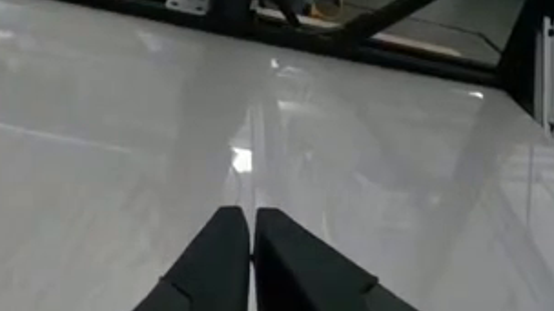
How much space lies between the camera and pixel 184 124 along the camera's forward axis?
1.653ft

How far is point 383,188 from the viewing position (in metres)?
0.496

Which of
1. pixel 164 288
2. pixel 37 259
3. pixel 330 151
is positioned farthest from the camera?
pixel 330 151

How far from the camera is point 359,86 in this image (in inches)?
28.18

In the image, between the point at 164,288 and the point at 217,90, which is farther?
the point at 217,90

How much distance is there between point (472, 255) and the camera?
0.440 metres

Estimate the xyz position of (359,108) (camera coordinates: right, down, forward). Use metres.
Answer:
(0.087, -0.051, 0.647)

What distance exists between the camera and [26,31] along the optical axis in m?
0.598

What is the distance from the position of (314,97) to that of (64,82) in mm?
262

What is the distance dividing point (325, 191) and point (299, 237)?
14.80 inches

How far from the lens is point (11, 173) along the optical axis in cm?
37.5

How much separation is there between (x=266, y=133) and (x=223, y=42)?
241 mm

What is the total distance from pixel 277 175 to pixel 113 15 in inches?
14.89

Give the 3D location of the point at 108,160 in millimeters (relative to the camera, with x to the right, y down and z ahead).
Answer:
(-124, 4, 421)

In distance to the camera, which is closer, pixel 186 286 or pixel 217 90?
pixel 186 286

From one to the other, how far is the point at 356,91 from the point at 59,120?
0.358m

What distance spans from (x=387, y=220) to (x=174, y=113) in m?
0.205

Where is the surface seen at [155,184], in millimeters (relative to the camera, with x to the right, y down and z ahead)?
(-86, 21, 412)

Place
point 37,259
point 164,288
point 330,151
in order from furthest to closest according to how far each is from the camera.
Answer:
point 330,151, point 37,259, point 164,288

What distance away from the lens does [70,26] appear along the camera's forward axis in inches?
25.54

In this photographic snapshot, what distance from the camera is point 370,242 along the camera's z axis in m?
0.421

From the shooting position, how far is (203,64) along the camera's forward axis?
647 millimetres

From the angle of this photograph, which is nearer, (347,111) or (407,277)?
(407,277)
